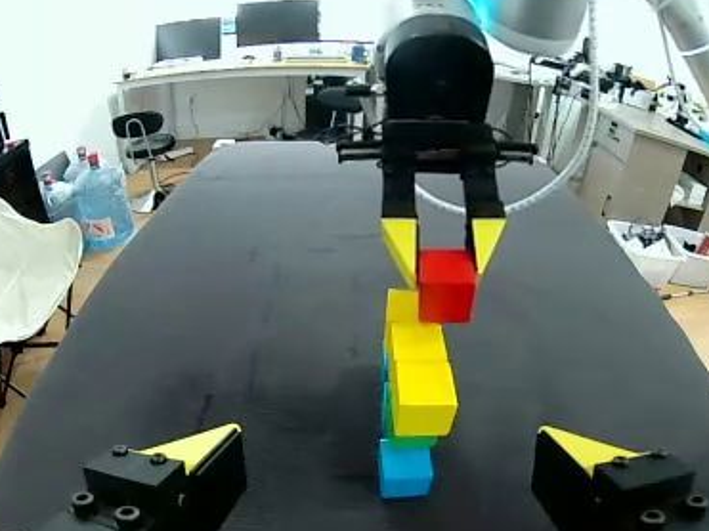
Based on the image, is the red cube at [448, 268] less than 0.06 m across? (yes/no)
yes
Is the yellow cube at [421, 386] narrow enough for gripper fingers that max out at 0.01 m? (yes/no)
no
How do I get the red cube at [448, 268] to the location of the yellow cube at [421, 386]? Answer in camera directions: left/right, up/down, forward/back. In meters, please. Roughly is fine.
0.02 m left; 0.06 m down; 0.01 m back
